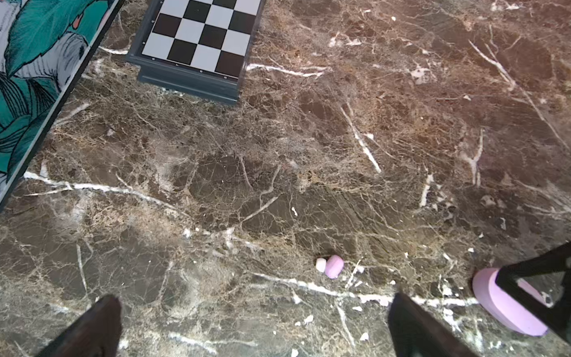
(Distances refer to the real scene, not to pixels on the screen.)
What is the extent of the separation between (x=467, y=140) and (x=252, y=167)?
26.3 centimetres

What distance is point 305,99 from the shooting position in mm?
336

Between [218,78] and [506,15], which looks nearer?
[218,78]

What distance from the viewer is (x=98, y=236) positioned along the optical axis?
0.26 meters

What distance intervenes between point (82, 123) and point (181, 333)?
0.23m

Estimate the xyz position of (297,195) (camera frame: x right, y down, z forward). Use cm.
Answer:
(1.1, 1.6, 30.9)

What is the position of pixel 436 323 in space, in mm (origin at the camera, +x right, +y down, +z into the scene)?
(41, 37, 85)

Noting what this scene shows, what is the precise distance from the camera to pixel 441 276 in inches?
12.44

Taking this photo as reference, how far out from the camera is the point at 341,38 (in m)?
0.36

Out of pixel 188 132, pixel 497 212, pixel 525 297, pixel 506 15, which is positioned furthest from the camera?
pixel 506 15

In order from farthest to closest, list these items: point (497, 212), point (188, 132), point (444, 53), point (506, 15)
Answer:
point (506, 15) → point (444, 53) → point (497, 212) → point (188, 132)

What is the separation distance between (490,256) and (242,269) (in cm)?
26.4

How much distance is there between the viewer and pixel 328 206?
312 millimetres

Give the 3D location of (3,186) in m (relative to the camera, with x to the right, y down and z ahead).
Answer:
(-0.339, 0.010, 0.292)

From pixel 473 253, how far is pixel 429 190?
7.2 cm

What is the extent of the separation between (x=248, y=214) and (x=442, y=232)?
0.21m

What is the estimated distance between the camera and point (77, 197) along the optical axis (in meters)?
0.27

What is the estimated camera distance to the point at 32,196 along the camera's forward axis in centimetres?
25.9

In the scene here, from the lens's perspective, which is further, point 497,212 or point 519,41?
point 519,41

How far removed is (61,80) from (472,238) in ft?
1.74

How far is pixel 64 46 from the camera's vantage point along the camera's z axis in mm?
311

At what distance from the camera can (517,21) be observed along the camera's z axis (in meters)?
0.42

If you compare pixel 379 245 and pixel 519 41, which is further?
pixel 519 41
